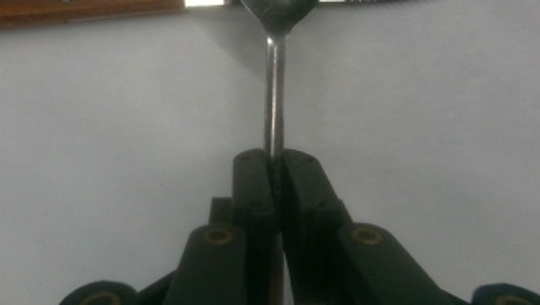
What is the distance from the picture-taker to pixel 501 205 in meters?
0.126

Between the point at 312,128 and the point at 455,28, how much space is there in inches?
2.27

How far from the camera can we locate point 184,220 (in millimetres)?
123

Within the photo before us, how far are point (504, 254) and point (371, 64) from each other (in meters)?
0.079

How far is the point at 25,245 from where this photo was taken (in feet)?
0.396

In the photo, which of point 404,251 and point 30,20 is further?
point 30,20

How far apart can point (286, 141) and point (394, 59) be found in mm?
46

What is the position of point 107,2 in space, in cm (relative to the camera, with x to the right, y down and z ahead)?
(-5.2, -4.8, 10.9)

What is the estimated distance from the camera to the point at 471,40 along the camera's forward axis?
124mm

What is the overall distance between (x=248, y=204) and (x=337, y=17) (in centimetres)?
7.8

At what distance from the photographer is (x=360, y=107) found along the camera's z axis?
0.124m

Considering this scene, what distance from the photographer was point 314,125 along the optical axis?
0.405 feet

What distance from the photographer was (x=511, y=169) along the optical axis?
126 mm

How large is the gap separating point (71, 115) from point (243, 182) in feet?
0.248

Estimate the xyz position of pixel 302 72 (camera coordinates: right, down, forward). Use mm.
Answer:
(11, -27, 123)

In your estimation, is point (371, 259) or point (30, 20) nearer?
point (371, 259)

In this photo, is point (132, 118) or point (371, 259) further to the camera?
point (132, 118)

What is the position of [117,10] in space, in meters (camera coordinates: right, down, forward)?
(-0.049, -0.046, 0.111)

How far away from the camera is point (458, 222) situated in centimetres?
12.6

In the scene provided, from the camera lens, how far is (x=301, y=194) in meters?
0.080
